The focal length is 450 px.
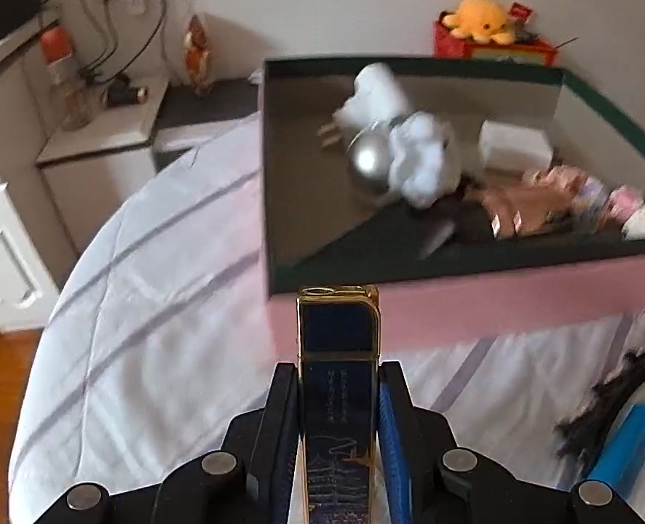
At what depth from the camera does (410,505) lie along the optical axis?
0.067 meters

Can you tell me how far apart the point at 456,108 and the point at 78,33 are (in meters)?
1.162

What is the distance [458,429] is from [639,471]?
0.309 feet

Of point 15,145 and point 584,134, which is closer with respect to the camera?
point 584,134

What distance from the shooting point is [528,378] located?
0.194m

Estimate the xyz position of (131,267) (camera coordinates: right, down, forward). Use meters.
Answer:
(-0.111, 0.003, 0.245)

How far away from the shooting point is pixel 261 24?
1.141 metres

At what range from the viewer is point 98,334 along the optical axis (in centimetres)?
21.0

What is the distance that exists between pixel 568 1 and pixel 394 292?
155.9 cm

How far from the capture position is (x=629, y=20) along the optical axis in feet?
3.979

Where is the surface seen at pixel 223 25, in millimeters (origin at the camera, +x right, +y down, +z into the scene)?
(-281, -667, 1120)

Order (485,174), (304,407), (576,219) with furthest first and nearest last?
(485,174) → (576,219) → (304,407)

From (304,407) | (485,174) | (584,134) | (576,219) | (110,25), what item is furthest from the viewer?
(110,25)

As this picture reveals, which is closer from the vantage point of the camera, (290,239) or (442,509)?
(442,509)

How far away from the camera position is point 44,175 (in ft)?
3.046

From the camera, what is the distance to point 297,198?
282 millimetres

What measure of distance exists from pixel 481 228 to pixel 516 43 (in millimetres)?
1185

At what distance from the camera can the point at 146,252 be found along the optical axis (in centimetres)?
25.3

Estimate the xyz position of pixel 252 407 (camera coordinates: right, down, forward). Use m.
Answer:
(-0.031, 0.063, 0.186)

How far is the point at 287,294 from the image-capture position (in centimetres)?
17.2

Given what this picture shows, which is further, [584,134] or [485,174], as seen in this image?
[584,134]

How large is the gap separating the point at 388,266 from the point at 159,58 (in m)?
1.241

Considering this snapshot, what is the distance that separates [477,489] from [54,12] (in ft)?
4.527
